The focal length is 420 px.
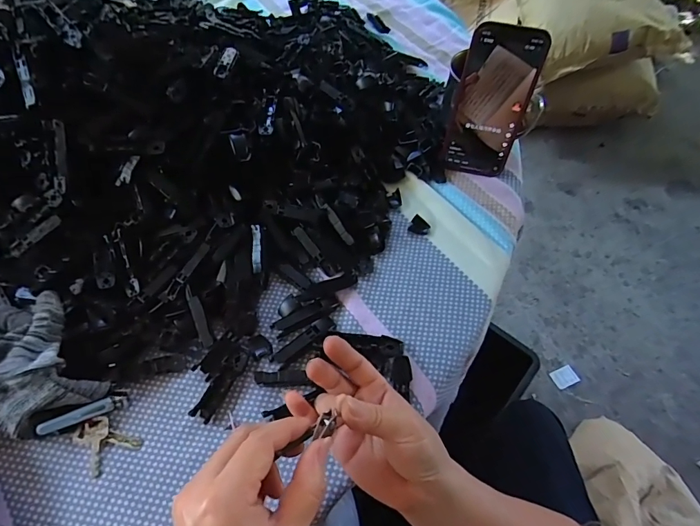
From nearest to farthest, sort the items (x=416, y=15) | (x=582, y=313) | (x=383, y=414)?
(x=383, y=414)
(x=416, y=15)
(x=582, y=313)

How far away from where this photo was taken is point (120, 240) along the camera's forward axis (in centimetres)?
40.3

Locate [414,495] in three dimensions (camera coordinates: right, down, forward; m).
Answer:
(0.045, 0.162, 0.290)

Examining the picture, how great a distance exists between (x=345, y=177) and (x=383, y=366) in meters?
0.21

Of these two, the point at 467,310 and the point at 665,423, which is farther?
the point at 665,423

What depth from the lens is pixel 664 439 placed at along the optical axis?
1.13 meters

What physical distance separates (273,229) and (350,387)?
190 millimetres

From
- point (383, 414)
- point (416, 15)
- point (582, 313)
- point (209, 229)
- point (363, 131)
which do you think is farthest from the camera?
point (582, 313)

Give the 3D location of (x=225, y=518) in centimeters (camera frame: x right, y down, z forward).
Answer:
(-6.0, 12.4, 20.1)

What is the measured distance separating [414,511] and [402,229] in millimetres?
276

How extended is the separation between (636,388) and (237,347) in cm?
131.3

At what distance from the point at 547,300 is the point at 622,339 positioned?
0.25 metres

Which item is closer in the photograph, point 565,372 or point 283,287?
point 283,287

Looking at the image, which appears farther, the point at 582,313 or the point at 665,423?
the point at 582,313

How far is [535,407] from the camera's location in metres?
0.67

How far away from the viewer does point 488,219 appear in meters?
0.47

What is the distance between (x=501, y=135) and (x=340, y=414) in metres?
0.38

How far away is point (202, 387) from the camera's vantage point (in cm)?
36.7

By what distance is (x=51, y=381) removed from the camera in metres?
0.33

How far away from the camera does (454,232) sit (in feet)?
1.54

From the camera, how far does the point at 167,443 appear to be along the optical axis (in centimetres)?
34.3

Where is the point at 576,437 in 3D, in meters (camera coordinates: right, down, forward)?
(0.602, 0.464, 1.103)

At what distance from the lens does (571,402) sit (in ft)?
3.87
